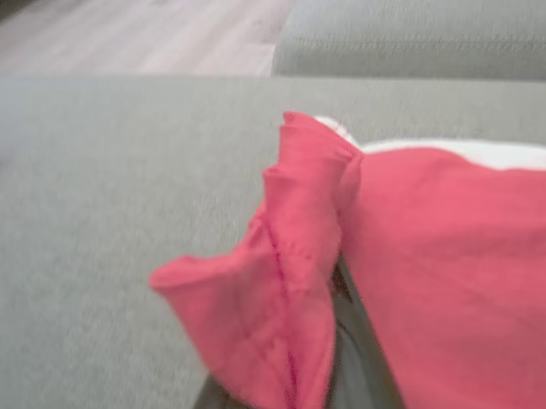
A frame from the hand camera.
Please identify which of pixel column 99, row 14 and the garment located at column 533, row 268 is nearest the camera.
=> the garment located at column 533, row 268
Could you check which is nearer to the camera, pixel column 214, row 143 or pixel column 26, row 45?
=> pixel column 214, row 143
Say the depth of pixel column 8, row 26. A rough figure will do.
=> 186 cm
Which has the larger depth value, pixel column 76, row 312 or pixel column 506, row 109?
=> pixel column 506, row 109
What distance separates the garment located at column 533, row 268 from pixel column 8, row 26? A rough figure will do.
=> 226 cm
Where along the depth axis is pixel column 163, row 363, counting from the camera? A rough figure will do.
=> 18 cm
